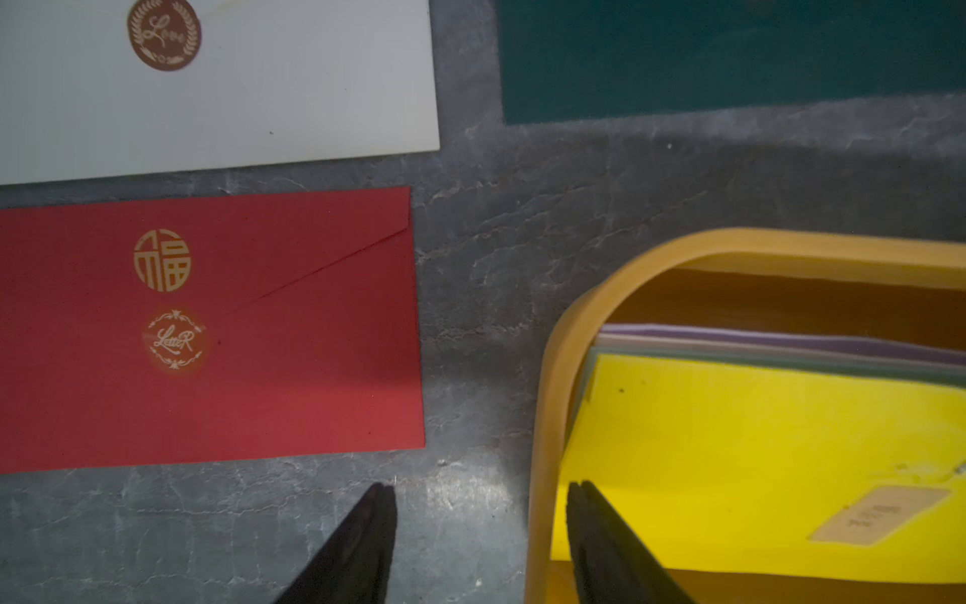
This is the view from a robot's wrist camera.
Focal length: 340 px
**Question:** If you traced a finger across the picture starting from its left side, would it hit the yellow envelope at (758, 461) after the red envelope at (209, 334)?
**Answer:** yes

**Question:** Would the red envelope at (209, 334) have to move leftward in the image to sit directly above or below the yellow envelope at (758, 461)?
**Answer:** no

